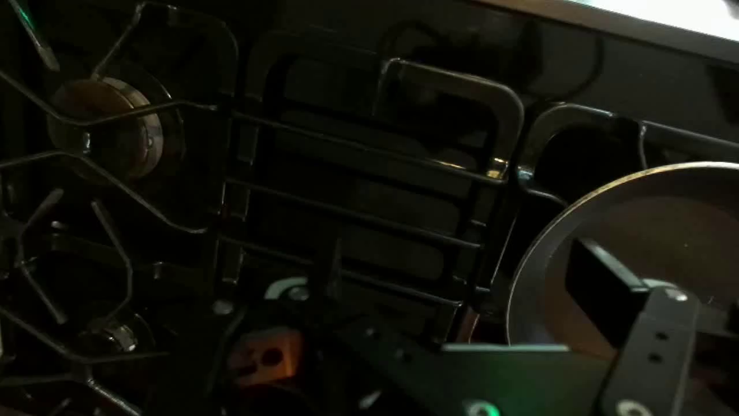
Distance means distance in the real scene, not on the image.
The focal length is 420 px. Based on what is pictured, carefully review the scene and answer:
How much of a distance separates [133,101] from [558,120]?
32.3 cm

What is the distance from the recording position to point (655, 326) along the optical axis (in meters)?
0.094

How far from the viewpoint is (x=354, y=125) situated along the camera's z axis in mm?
328

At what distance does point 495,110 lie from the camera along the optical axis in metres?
0.300

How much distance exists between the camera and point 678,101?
28.9 cm

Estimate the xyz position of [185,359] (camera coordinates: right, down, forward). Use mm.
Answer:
(-39, 31, 89)

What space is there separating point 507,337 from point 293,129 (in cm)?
20.8

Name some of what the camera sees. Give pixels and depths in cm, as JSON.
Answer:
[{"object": "burner grate", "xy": [369, 149], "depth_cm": 30.8}, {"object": "gas cooktop", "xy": [663, 86], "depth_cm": 28.8}]

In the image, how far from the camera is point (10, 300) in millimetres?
409

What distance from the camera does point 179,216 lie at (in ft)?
1.233

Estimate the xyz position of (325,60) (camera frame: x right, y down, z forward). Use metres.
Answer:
(-0.034, -0.109, 0.310)

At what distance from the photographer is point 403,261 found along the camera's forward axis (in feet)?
1.167

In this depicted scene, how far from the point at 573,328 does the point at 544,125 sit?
150mm

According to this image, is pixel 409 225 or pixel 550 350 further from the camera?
pixel 409 225

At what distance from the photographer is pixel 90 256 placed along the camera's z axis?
38.9cm

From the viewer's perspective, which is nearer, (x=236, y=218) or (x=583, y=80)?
(x=583, y=80)

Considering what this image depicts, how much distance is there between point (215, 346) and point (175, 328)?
1.231 feet

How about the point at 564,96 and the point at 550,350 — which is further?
the point at 564,96
